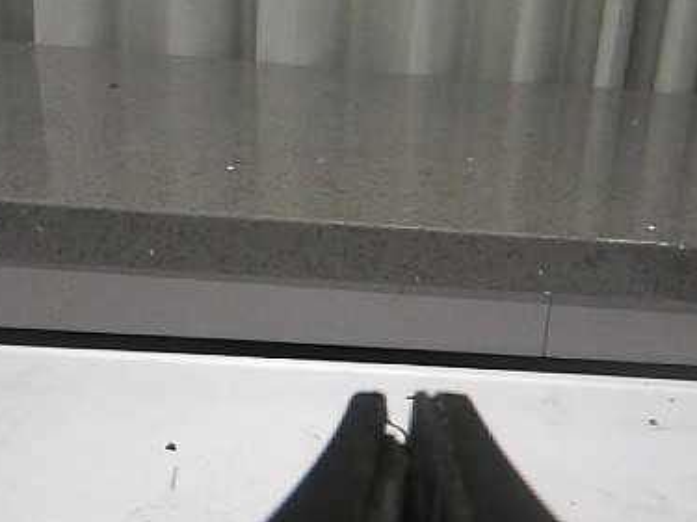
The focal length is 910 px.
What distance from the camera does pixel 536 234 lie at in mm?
570

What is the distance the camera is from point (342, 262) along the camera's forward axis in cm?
58.0

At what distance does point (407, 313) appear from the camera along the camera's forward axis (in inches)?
23.61

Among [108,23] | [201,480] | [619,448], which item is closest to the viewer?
[201,480]

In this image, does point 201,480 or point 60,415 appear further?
point 60,415

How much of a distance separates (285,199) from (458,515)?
53.3 centimetres

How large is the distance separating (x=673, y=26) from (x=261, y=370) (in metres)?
0.754

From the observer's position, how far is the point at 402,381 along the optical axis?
0.580 metres

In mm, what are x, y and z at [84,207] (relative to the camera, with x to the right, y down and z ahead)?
(-162, -33, 578)

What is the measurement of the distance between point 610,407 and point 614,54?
65.2cm

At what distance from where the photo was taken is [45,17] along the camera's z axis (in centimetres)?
113.8

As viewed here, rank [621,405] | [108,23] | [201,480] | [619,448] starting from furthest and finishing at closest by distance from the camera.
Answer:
[108,23] → [621,405] → [619,448] → [201,480]

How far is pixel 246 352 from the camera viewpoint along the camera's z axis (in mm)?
612

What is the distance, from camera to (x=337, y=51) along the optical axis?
1.133 metres

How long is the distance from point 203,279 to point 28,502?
0.186 meters

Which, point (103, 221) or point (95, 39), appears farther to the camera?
point (95, 39)

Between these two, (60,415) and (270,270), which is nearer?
(60,415)

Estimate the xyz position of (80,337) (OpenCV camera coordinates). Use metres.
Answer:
(-0.175, 0.050, 0.616)

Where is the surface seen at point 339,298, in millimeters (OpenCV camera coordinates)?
(-6, 24, 597)

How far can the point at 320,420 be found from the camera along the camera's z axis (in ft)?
1.747

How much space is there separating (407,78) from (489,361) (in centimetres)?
57.6

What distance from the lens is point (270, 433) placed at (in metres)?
0.518

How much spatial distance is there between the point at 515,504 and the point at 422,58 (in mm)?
1062
